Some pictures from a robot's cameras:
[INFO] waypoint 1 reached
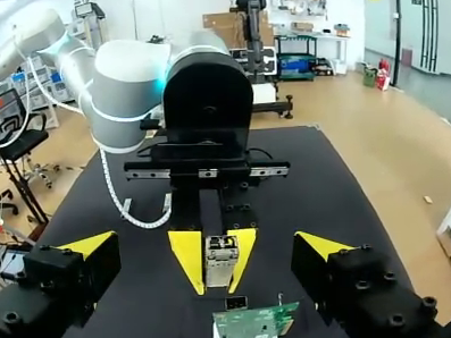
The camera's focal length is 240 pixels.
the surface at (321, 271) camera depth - 8.3 cm
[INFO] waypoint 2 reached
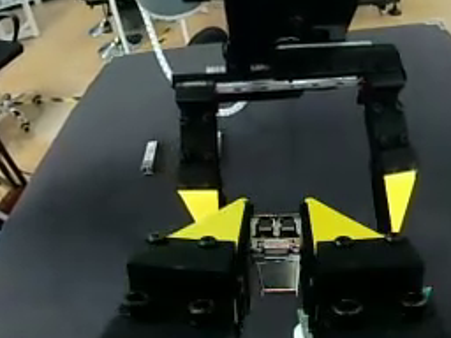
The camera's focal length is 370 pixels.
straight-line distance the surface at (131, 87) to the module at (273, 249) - 57.4 cm
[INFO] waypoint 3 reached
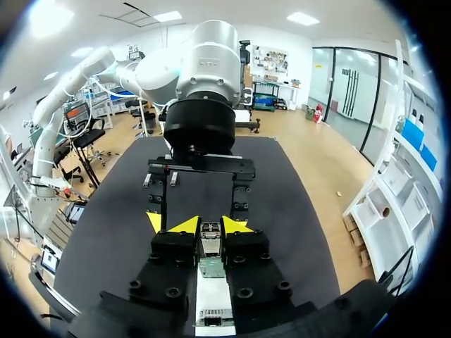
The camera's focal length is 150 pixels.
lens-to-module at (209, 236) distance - 11.1 cm
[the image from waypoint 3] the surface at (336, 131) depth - 277.7 cm
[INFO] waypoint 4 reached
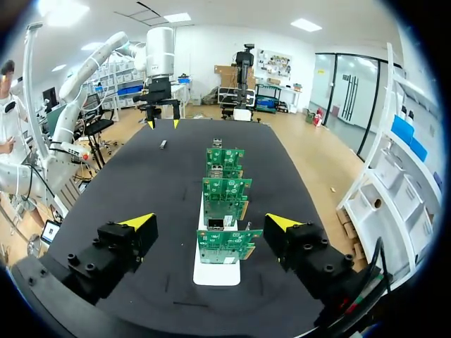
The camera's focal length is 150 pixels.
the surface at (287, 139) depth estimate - 242.2 cm
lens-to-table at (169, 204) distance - 33.1 cm
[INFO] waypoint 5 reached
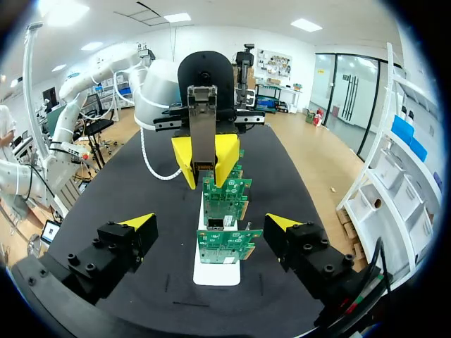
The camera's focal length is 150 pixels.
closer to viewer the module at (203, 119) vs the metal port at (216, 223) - the module
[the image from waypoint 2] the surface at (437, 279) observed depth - 28.9 cm
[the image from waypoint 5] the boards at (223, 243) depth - 14.5 cm
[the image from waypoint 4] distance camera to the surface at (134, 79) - 342.3 cm
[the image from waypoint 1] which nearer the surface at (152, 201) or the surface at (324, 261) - the surface at (324, 261)
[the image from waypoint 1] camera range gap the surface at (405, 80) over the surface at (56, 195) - 137.1 cm
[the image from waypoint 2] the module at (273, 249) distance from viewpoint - 11.5 cm
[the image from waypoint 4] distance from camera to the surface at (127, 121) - 311.2 cm
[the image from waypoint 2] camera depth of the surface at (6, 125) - 220.2 cm
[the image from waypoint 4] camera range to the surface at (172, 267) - 20.9 cm
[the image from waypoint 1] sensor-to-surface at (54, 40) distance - 37.7 cm
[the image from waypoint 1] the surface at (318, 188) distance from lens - 46.6 cm
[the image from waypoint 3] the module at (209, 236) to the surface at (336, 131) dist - 413.2 cm
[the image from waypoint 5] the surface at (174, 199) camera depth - 34.5 cm
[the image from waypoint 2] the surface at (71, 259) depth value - 40.1 cm
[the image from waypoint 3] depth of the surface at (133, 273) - 20.5 cm
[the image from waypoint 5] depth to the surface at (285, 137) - 245.5 cm
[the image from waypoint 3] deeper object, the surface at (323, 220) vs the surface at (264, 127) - the surface at (264, 127)
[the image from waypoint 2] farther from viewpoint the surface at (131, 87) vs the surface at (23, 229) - the surface at (131, 87)
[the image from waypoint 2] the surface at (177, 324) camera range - 7.6 cm
